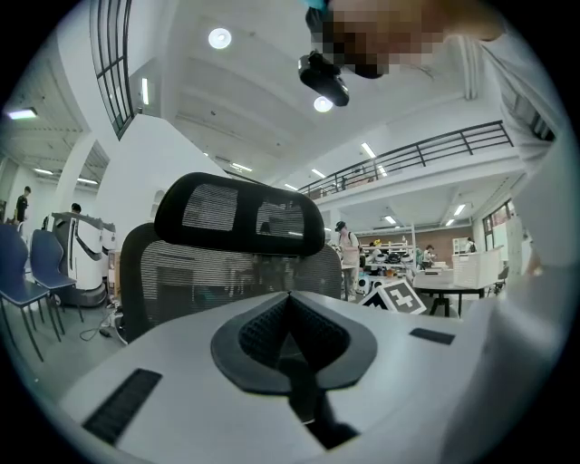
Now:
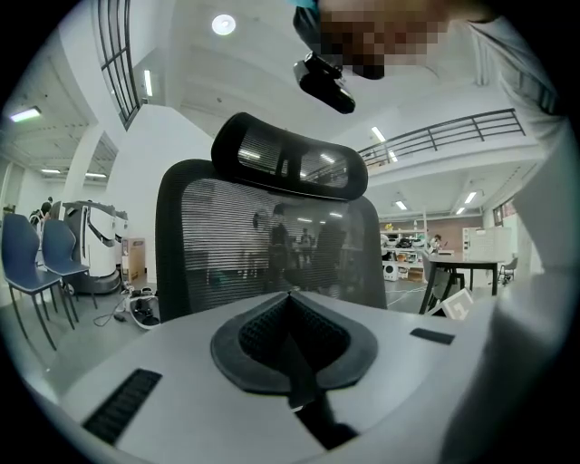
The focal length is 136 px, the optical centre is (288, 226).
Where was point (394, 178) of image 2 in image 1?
[383, 194]
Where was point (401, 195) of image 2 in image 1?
[391, 210]
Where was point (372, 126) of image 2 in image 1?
[362, 142]
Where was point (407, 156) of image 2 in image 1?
[396, 172]
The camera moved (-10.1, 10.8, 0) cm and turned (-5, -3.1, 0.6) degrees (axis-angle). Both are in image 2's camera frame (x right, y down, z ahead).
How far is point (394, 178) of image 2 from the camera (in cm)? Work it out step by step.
In image 1: (383, 194)
Lens distortion: too large to triangulate
Depth by eye ≈ 270.7 cm
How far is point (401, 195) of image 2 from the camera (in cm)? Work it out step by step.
In image 1: (391, 210)
Lens distortion: too large to triangulate
Depth by eye ≈ 360.7 cm
